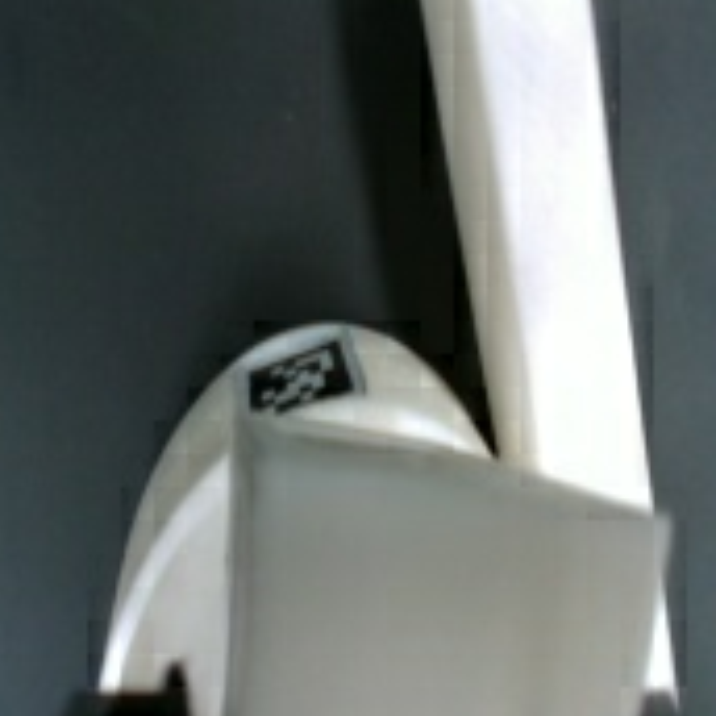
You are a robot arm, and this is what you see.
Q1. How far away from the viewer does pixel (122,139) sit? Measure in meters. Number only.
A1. 0.134

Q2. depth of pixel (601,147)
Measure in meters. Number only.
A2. 0.120

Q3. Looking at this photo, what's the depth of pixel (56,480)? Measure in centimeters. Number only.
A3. 14.2

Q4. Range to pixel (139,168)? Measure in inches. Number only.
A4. 5.3

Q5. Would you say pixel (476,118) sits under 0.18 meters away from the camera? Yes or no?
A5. Yes

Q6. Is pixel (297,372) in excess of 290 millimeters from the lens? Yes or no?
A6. No

